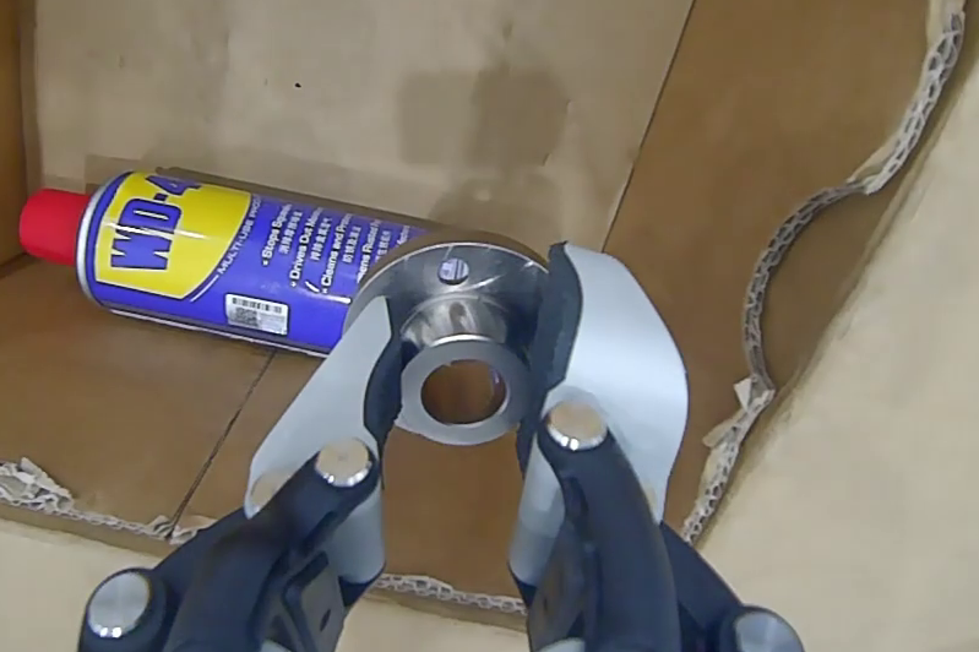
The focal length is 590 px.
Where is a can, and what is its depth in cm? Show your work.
Pixel: (167, 249)
Edge pixels: (199, 329), (229, 186)
Apparent size = sqrt((229 - 199)**2 + (329 - 186)**2) = 146 px
True size ~ 6.1 cm
Distance = focal length * true size / apparent size = 590 * 6.1 / 146 = 24.7 cm
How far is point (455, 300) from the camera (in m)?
0.124
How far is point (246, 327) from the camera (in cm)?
24.2
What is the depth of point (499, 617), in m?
0.174
